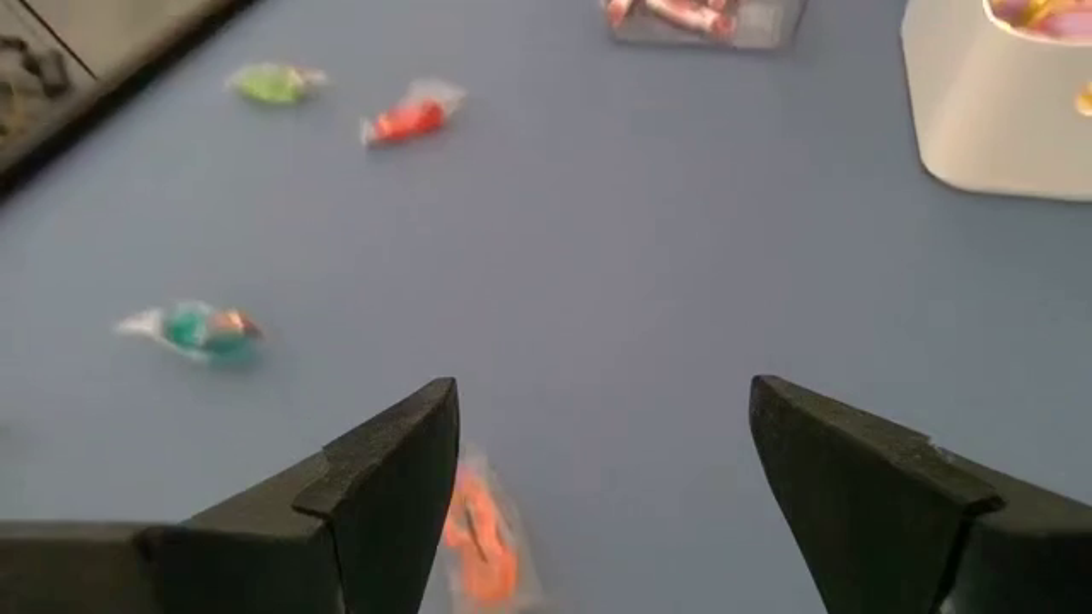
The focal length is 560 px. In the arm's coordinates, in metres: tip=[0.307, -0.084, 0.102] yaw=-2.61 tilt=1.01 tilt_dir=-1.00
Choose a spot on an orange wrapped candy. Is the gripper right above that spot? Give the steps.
Orange wrapped candy: pixel (480, 538)
Spot straight below the gripper: (597, 557)
Gap right in the picture ≈ -0.041 m
Gap up in the picture ≈ 0.005 m
Picture right, in the arm's axes = (cos(yaw), sin(yaw)) = (cos(-2.61), sin(-2.61)) = (-0.862, -0.507)
Picture up, in the arm's axes = (-sin(yaw), cos(yaw)) = (0.507, -0.862)
Move = gap right × picture right + gap up × picture up = -0.041 × (-0.862, -0.507) + 0.005 × (0.507, -0.862) = (0.038, 0.016) m
Target = tip + move = (0.307, -0.084) + (0.038, 0.016) = (0.345, -0.068) m
Length of the move = √(0.038² + 0.016²) = 0.041 m
Lined up (within 0.02 m)? 0.041 ≥ 0.02, so no
